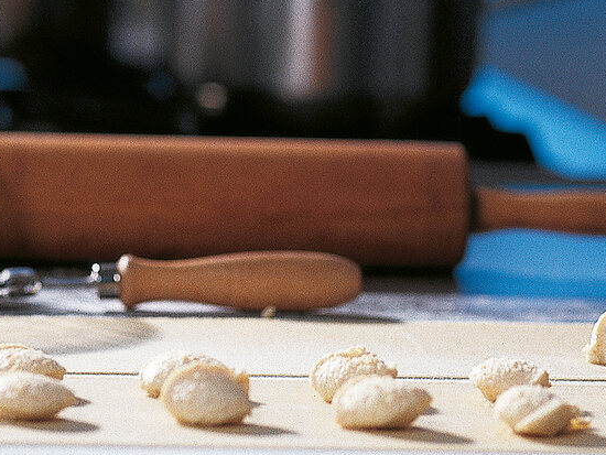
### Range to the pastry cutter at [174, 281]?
32.6 inches

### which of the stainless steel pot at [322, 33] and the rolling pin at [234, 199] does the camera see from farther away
the stainless steel pot

